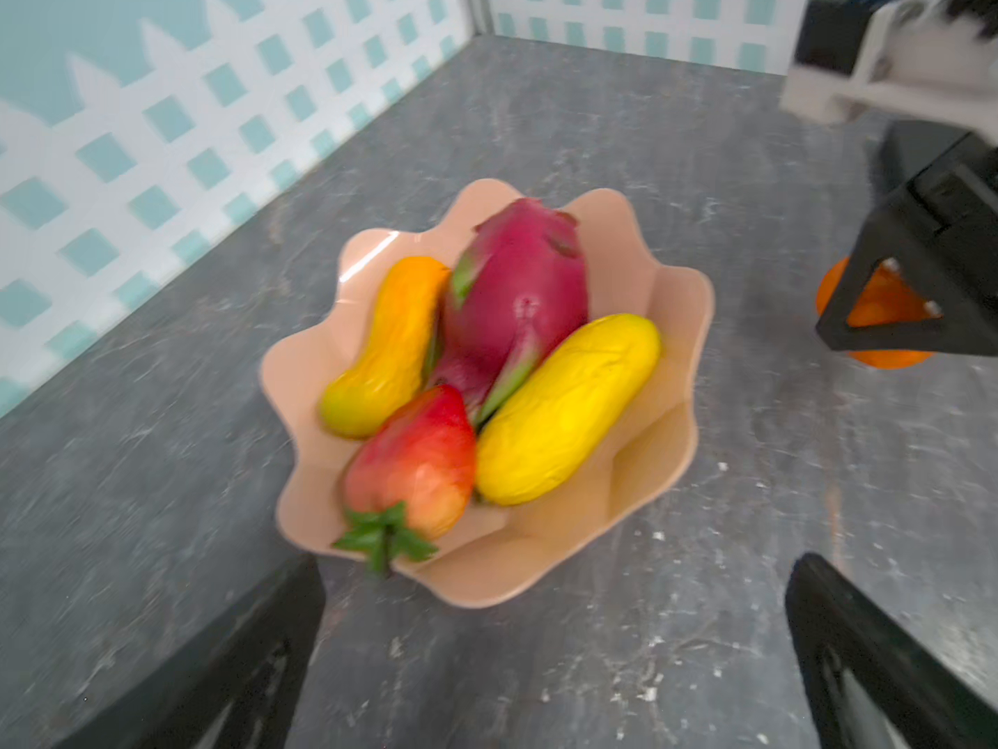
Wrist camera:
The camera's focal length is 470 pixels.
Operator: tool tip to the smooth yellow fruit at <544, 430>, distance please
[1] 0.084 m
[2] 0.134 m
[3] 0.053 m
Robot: 2
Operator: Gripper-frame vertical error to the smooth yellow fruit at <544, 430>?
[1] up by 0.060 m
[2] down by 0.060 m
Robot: 2
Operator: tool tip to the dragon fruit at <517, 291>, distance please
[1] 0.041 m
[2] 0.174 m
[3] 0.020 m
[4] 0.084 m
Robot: 2
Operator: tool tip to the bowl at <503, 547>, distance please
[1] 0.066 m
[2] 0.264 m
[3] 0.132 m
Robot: 3
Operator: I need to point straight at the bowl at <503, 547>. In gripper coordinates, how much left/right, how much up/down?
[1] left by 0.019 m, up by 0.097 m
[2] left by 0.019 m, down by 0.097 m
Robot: 2
